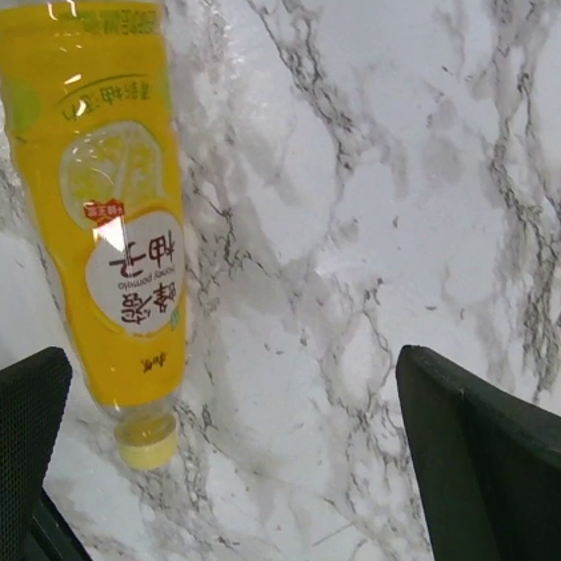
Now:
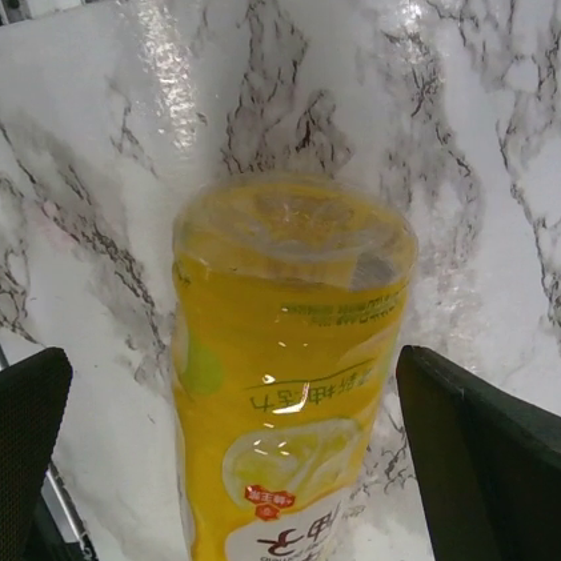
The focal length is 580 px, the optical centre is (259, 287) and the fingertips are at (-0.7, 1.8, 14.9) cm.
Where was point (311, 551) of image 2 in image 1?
[160, 279]
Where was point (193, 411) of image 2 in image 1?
[26, 147]
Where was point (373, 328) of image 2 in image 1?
[136, 42]
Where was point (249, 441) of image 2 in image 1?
[70, 152]
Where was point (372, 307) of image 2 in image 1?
[126, 18]
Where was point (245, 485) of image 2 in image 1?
[83, 203]
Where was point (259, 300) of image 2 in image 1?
[43, 19]
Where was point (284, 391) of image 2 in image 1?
[83, 96]
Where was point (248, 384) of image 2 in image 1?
[56, 99]
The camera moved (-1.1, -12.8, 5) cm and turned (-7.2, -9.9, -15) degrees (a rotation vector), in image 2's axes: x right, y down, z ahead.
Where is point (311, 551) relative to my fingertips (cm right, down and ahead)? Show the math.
Same point in image 1: (160, 279)
Lens distortion: small
Without the rotation = (160, 279) rotated by (7.2, 9.9, 15) degrees = (275, 194)
Parallax in y = 194 - 551 = -357 px
Pixels from centre = 194 - 287 = -93 px
Depth = (focal length · move down - pixels from centre · move ahead) / parallax = (580 · (-12.8) - (-93) · 5) / (-357) = (-7424 - (-465)) / (-357) = -6959 / (-357) = 19.5 cm
Right of the camera = (x - centre x) · depth / focal length = (311 - 259) · 19.5 / 580 = 1.7 cm
Down from the camera = (y - centre y) · depth / focal length = (551 - 287) · 19.5 / 580 = 8.9 cm
Offset = (right, down, depth) - fingertips = (1.7, 8.9, 19.5) - (-0.7, 1.8, 14.9) = (2.4, 7.1, 4.6) cm
Between the fingers? no
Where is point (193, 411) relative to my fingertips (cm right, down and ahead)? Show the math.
Same point in image 1: (26, 147)
Lens distortion: small
Without the rotation = (26, 147) rotated by (7.2, 9.9, 15) degrees = (180, 33)
Parallax in y = 33 - 411 = -378 px
Pixels from centre = 33 - 287 = -254 px
Depth = (focal length · move down - pixels from centre · move ahead) / parallax = (580 · (-12.8) - (-254) · 5) / (-378) = (-7424 - (-1270)) / (-378) = -6154 / (-378) = 16.3 cm
Right of the camera = (x - centre x) · depth / focal length = (193 - 259) · 16.3 / 580 = -1.9 cm
Down from the camera = (y - centre y) · depth / focal length = (411 - 287) · 16.3 / 580 = 3.5 cm
Offset = (right, down, depth) - fingertips = (-1.9, 3.5, 16.3) - (-0.7, 1.8, 14.9) = (-1.2, 1.7, 1.4) cm
Between the fingers? no
